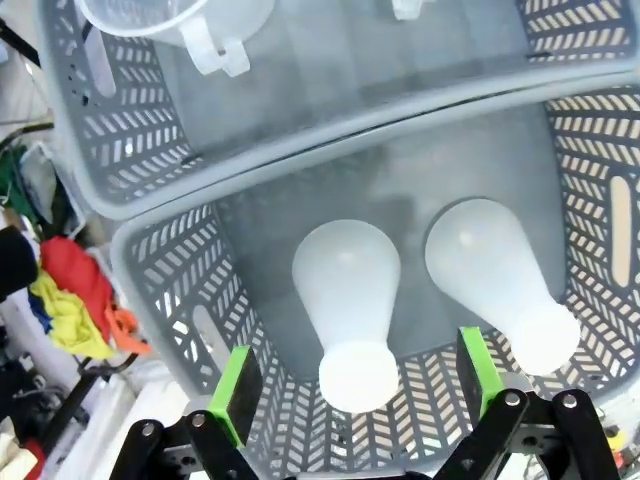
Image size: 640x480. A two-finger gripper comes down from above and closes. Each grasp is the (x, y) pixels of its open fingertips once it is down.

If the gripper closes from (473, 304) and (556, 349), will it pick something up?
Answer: Yes

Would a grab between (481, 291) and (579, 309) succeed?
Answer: Yes

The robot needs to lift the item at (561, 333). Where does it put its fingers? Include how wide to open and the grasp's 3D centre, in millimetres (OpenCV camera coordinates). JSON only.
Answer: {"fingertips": [[494, 357], [560, 273]], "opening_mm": 62, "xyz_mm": [116, 40, 181]}

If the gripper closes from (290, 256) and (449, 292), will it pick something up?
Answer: No

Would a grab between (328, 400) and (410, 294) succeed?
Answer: Yes

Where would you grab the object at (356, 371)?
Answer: [[298, 331], [406, 368]]

